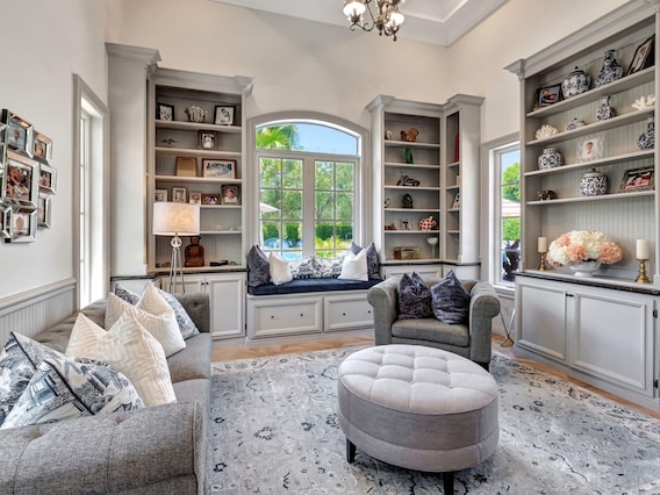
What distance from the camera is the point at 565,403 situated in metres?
2.64

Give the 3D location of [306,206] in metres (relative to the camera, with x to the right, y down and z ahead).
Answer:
(-0.31, -0.53, 4.80)

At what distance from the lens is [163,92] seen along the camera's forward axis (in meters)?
4.18

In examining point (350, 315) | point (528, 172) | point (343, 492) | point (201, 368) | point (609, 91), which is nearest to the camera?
point (343, 492)

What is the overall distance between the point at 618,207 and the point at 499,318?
182 centimetres

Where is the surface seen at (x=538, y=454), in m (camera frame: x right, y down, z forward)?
(1.12, 1.12, 2.02)

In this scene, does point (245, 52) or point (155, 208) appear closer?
point (155, 208)

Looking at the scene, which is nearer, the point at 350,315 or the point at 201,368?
the point at 201,368

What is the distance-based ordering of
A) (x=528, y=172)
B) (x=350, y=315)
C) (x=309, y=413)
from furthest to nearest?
(x=350, y=315), (x=528, y=172), (x=309, y=413)

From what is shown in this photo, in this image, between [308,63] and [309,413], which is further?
[308,63]

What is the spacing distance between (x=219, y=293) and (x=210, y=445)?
6.95 feet

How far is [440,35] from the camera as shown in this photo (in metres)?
5.18

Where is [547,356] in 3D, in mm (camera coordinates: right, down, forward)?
(1960, 978, 3379)

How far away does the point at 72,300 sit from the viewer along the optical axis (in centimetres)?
264

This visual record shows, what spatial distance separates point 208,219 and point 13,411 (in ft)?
11.4

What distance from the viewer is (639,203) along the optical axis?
2.99 meters

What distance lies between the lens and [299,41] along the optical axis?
464cm

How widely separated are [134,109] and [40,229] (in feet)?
5.98

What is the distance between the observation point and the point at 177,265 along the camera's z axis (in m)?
4.16

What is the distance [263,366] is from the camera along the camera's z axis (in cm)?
339

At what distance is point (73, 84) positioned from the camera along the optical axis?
262cm

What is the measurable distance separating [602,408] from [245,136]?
13.3ft

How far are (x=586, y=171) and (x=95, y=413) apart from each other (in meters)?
3.96
